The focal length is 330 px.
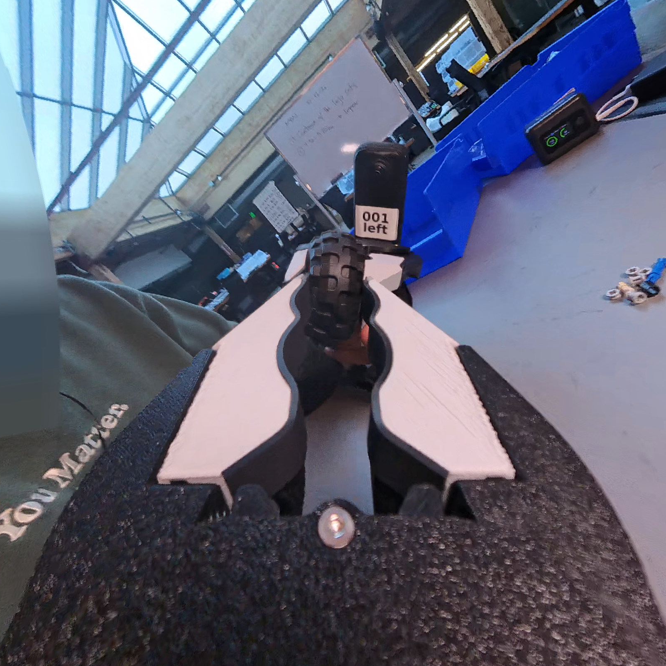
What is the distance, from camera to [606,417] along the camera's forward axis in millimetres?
173

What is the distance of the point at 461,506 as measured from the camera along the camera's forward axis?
0.063 m

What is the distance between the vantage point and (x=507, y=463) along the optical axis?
66 mm

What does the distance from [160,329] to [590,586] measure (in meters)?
0.410

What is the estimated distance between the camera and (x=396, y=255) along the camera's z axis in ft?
0.884

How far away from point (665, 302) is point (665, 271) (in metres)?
0.030

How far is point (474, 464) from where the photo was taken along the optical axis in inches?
2.60

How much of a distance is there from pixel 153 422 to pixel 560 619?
7.7 centimetres

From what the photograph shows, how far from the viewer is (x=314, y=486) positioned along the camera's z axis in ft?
1.006

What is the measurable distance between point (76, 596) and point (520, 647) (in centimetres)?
6.0

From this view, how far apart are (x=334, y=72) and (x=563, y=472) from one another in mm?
2768

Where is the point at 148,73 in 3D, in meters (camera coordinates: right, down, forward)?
(-2.617, -3.711, 4.569)

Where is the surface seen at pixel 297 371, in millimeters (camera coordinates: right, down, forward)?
(-48, 49, 459)

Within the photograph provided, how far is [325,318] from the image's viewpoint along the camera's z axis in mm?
144

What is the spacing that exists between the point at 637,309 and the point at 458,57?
6113 millimetres

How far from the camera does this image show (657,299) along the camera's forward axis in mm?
197

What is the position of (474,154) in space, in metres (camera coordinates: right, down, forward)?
(0.277, -0.353, 0.627)

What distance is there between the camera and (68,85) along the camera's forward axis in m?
4.835
